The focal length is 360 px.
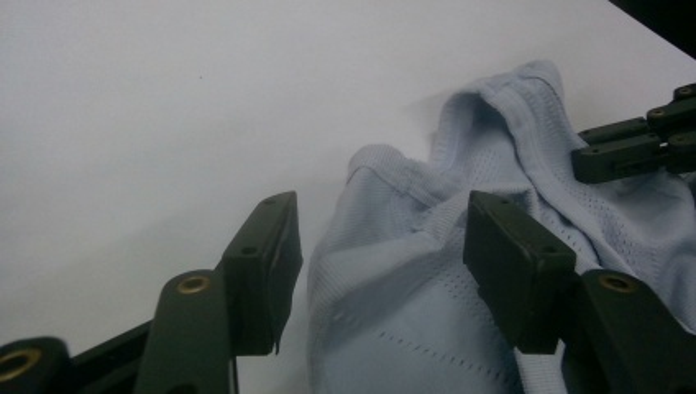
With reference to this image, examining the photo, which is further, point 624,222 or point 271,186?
point 624,222

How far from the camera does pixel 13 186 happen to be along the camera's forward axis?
147mm

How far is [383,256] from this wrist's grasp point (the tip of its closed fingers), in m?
0.029

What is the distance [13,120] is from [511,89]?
249 millimetres

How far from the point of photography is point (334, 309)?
0.368ft

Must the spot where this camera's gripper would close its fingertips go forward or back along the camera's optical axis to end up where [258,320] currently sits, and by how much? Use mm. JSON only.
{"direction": "back", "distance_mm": 43}

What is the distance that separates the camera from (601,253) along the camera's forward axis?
7.60 inches

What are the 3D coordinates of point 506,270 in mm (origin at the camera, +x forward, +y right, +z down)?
(79, 35, 16)

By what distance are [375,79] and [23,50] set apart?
196mm

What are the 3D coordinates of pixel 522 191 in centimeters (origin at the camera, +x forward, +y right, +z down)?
(20.1, 9.9, -0.3)

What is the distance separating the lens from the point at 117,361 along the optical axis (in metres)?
0.061

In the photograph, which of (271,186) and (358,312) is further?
(271,186)

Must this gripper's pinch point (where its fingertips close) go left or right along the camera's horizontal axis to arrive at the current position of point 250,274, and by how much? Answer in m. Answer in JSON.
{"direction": "left", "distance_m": 0.029}

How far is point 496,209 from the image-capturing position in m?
0.089

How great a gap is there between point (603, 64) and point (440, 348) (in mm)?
334

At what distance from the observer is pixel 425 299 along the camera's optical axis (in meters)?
0.147

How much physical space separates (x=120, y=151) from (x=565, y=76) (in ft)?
1.095

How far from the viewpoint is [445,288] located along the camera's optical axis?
15.5cm

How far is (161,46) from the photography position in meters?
0.210

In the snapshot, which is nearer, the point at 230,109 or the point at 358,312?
the point at 358,312

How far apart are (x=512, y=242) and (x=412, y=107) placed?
171mm

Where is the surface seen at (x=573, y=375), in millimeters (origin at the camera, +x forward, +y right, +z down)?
(64, 41, 32)

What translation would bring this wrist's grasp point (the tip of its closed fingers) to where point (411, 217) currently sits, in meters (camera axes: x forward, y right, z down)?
(0.065, 0.022, 0.003)

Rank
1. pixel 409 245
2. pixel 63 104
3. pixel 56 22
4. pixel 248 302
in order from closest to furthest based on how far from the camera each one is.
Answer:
pixel 248 302, pixel 409 245, pixel 63 104, pixel 56 22

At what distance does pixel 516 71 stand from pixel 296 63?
0.136m

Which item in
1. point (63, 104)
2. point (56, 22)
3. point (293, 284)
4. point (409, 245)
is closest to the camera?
point (293, 284)

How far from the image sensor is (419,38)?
0.281 m
